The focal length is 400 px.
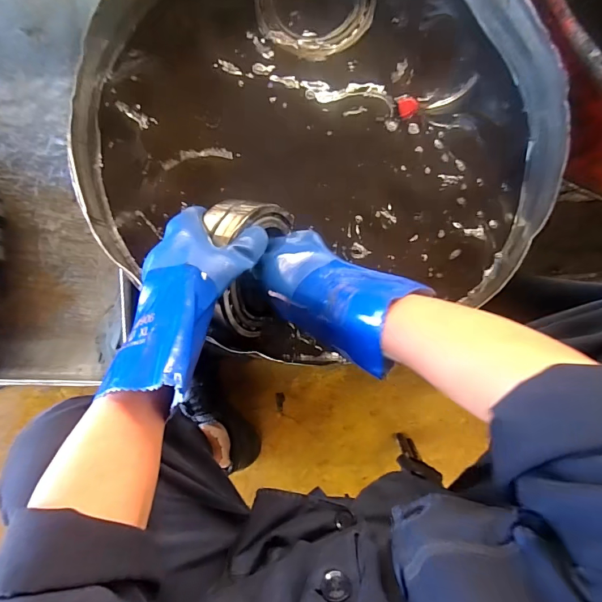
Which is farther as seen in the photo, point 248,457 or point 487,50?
point 248,457

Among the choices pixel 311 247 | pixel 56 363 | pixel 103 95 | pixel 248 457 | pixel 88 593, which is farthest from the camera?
pixel 248 457

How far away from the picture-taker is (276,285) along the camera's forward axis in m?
0.428

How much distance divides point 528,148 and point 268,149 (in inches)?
13.42

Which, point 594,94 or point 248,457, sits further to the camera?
point 248,457

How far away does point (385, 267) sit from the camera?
20.12 inches

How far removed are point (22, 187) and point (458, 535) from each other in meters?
0.801

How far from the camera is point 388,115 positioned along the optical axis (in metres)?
0.514

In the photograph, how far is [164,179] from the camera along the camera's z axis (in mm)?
505

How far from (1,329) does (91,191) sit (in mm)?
371

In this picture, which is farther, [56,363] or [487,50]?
[56,363]

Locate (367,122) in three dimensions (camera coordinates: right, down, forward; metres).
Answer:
(0.086, -0.233, 0.512)

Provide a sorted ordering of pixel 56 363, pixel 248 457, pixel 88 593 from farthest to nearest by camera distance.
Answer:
1. pixel 248 457
2. pixel 56 363
3. pixel 88 593

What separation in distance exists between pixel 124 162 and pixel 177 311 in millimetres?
286

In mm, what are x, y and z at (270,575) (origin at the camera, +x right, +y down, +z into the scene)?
(-22, 198, 295)

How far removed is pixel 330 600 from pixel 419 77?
0.574 m

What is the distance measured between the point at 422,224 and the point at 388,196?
2.26 inches

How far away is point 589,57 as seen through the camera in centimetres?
45.9

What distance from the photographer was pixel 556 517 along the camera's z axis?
0.218 metres

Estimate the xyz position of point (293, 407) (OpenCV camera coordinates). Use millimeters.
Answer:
(-15, 213, 809)

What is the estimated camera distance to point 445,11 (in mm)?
532

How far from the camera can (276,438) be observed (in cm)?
80.6

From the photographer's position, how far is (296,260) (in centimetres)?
44.0
